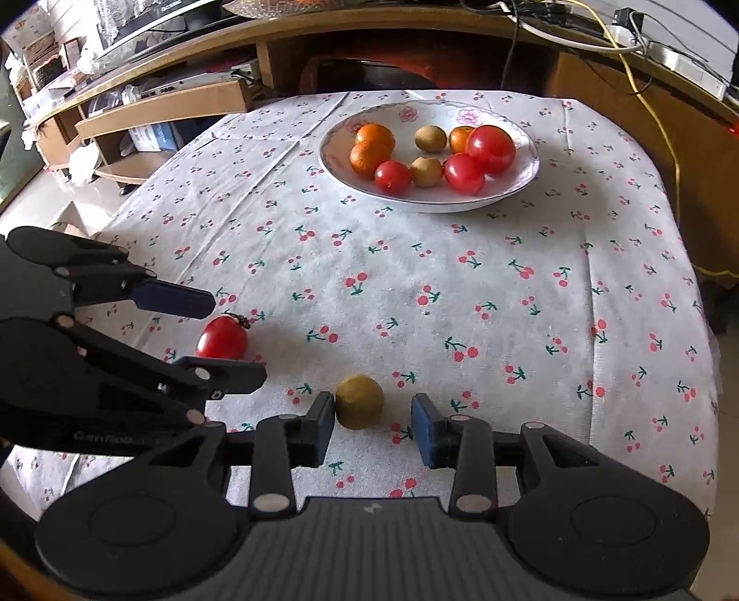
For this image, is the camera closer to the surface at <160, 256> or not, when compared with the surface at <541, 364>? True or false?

False.

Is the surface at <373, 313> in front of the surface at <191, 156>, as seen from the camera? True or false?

True.

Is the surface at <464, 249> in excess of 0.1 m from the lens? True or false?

True.

